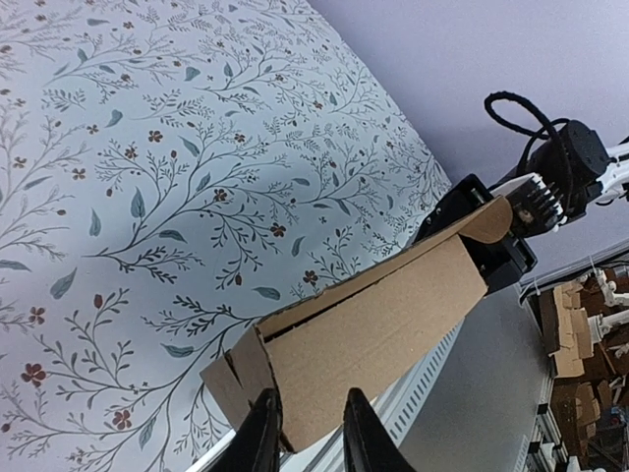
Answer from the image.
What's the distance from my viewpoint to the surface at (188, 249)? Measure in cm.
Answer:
29.6 centimetres
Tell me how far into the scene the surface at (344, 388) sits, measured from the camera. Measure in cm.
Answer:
13.6 centimetres
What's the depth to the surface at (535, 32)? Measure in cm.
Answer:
48.3 centimetres
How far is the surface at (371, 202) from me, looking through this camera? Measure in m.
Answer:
0.485 metres
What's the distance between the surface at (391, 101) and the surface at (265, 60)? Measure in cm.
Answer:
32.1 centimetres
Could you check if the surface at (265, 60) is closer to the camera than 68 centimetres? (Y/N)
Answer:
Y
